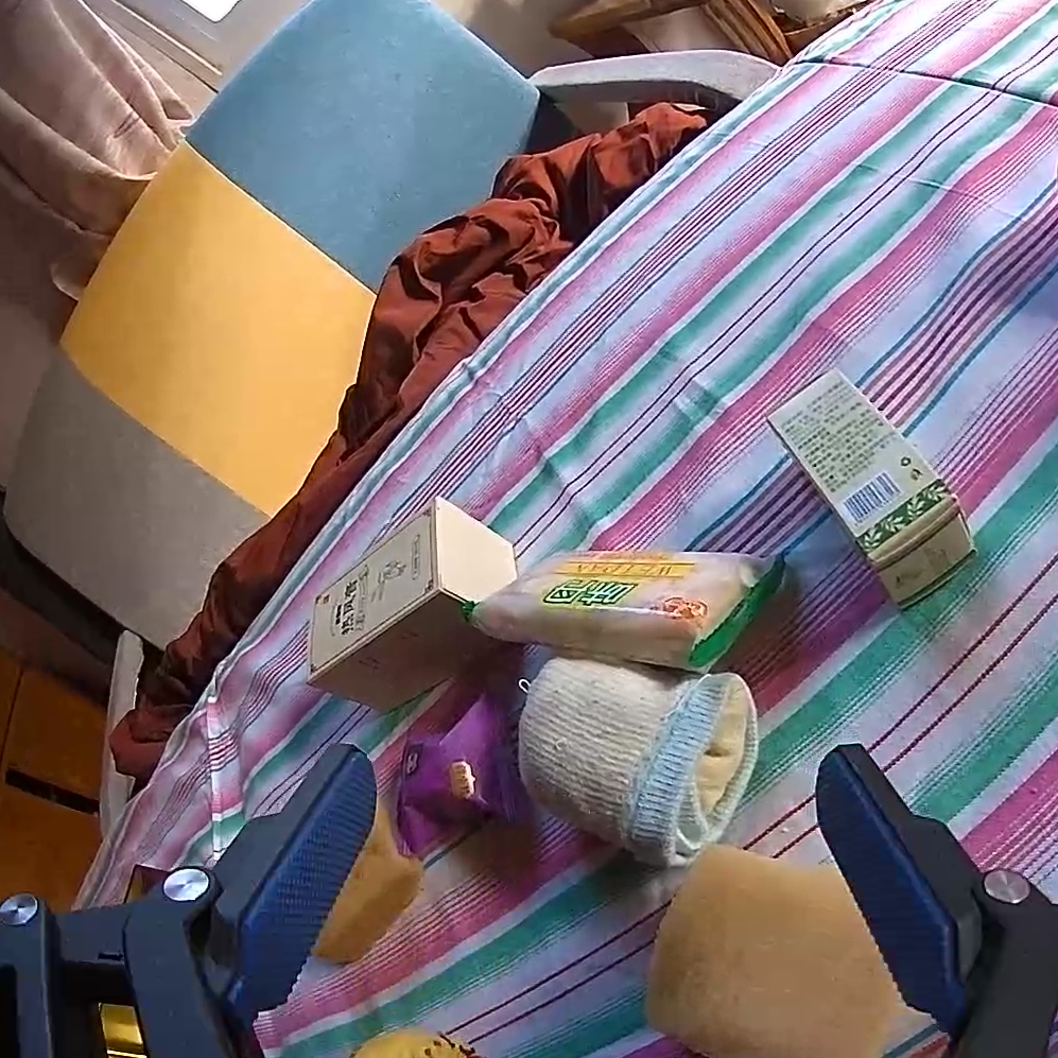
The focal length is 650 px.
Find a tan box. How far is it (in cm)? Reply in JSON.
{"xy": [386, 634], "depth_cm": 26.0}
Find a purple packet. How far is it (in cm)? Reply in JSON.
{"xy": [457, 782], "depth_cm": 22.3}
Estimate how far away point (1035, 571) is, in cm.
15.4
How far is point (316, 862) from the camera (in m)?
0.085
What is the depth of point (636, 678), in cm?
18.8
